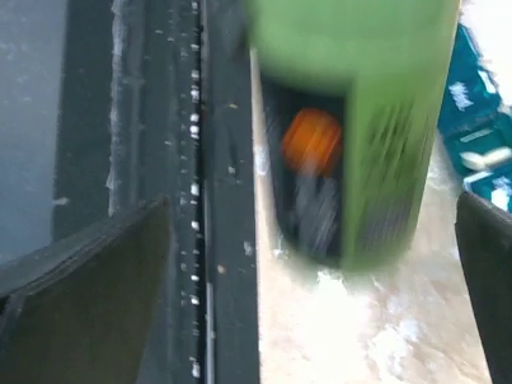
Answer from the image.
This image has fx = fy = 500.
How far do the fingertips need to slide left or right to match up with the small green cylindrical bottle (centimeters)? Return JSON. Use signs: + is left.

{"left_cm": -0.9}

